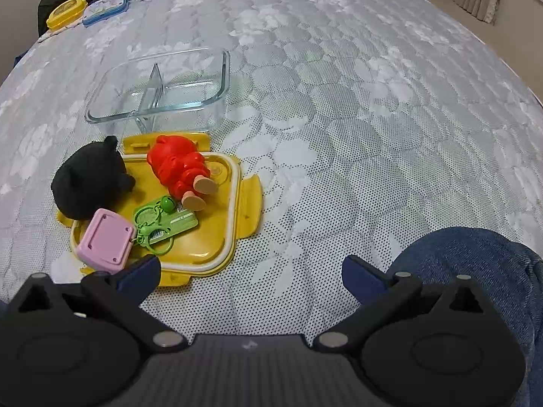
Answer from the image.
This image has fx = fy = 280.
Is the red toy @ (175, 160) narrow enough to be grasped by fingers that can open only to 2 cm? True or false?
False
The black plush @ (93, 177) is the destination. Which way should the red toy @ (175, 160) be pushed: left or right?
Left
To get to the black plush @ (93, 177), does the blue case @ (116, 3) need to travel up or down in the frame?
Down
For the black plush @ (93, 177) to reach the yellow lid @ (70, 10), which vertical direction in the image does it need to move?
Up
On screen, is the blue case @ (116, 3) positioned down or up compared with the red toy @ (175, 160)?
Up
